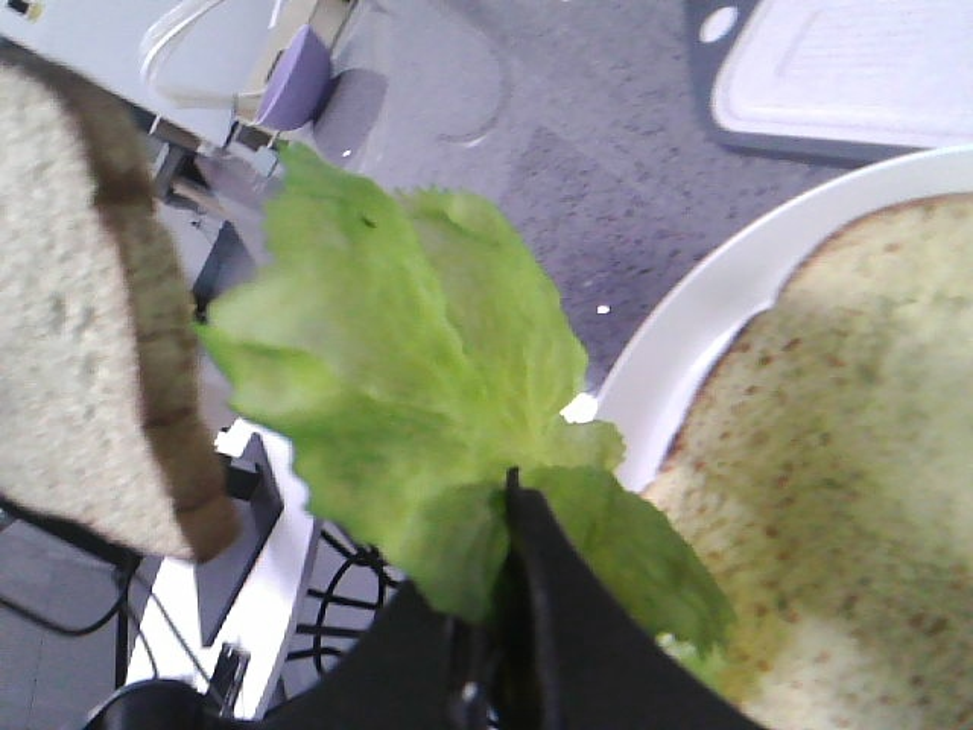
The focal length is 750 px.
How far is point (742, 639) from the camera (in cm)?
16.5
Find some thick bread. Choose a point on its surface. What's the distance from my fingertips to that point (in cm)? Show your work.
Where the fingertips would meet: at (500, 552), depth ≈ 11.7 cm
Thick bread: at (107, 447), depth ≈ 20.5 cm
Ahead = object depth - fingertip depth = 20.5 - 11.7 = 8.8 cm
Right of the fingertips ≈ -10.5 cm
Down from the fingertips ≈ -0.5 cm
Straight-line distance = √(ahead² + right² + down²) = √(8.8² + (-10.5)² + (-0.5)²) = 13.7 cm
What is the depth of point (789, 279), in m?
0.208
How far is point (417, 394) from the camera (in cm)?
10.1
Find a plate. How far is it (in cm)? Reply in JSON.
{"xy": [646, 394], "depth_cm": 24.6}
